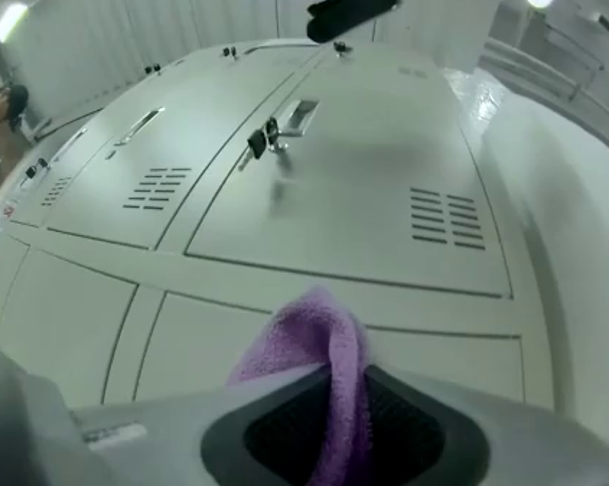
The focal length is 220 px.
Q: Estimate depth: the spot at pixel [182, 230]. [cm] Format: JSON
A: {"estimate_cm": 18.4}
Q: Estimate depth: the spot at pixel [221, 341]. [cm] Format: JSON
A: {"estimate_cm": 13.1}
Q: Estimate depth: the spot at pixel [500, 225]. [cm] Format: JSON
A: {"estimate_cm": 15.2}
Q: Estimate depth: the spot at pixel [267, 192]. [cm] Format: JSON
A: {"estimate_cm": 19.6}
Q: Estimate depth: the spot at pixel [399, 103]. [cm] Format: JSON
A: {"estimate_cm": 28.9}
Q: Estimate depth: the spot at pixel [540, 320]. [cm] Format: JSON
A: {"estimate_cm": 10.1}
